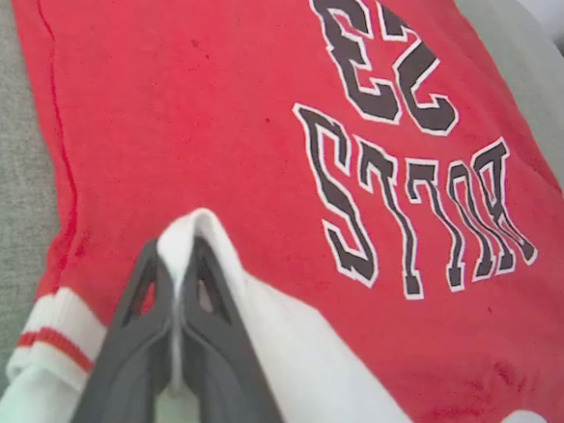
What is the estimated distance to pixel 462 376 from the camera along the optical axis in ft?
0.649

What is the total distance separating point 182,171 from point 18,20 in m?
0.065

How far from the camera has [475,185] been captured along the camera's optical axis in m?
0.265

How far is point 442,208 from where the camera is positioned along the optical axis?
234 mm

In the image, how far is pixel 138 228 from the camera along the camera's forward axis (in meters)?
0.124

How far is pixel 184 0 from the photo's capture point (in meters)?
0.169

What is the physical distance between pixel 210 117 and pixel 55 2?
6.0 cm

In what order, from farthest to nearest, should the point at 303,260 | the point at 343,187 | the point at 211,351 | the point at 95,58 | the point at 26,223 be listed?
the point at 343,187 > the point at 303,260 > the point at 95,58 > the point at 26,223 > the point at 211,351

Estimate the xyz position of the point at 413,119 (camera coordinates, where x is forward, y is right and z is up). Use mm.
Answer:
(247, 63, 46)

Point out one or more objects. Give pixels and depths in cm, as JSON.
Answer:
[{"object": "striped cuff", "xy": [54, 331], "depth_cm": 10.0}]

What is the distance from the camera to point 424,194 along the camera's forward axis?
22.7cm

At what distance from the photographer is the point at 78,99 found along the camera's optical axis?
4.94 inches

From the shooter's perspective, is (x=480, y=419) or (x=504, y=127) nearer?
(x=480, y=419)

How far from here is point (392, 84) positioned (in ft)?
0.808

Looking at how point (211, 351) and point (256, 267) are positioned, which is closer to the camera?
point (211, 351)

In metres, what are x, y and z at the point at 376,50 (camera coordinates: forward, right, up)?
(0.249, 0.047, 0.082)

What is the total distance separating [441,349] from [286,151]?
9.5cm

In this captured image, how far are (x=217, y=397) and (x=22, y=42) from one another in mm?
113
